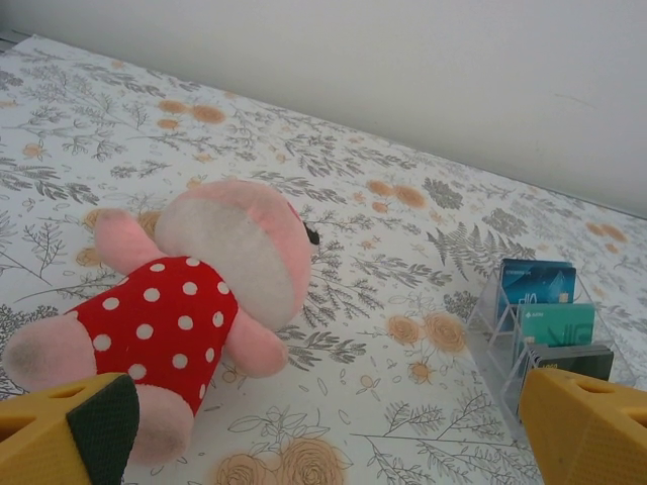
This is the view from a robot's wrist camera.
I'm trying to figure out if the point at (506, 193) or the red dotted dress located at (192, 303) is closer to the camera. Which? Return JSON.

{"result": "red dotted dress located at (192, 303)"}

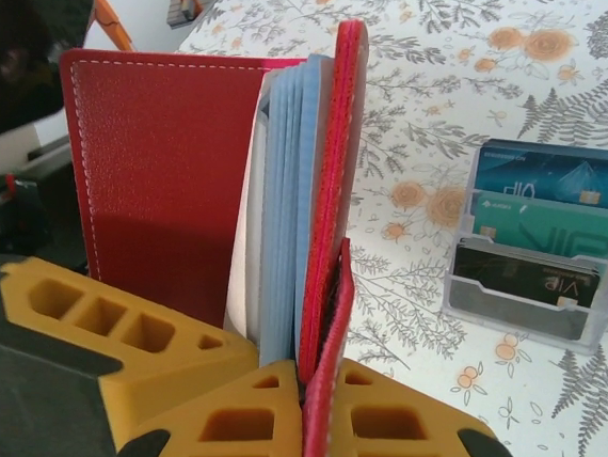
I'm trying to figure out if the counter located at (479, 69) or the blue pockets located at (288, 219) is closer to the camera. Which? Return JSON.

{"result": "blue pockets"}

